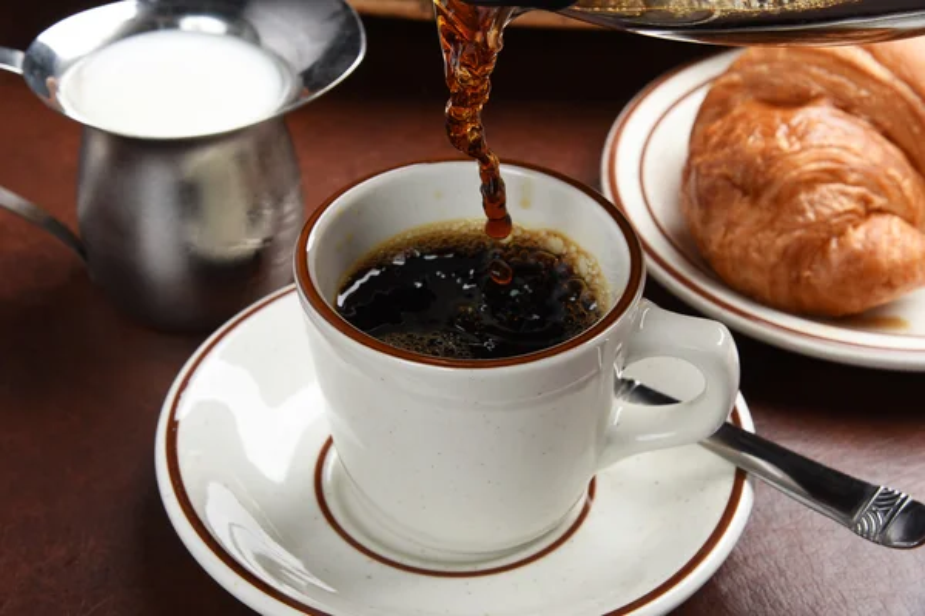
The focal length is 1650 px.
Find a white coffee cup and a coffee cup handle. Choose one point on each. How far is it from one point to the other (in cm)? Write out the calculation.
White coffee cup: at (492, 410), depth: about 36.5 cm
Coffee cup handle: at (680, 415), depth: about 40.0 cm
Difference in the image plane: about 4.6 cm
Depth difference = 40.0 - 36.5 = 3.5 cm
Total distance = sqrt(difference in the image plane^2 + depth difference^2) = sqrt(4.6^2 + 3.5^2) = 5.8 cm
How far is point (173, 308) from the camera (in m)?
0.479
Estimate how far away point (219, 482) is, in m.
0.406
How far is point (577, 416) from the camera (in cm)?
38.0
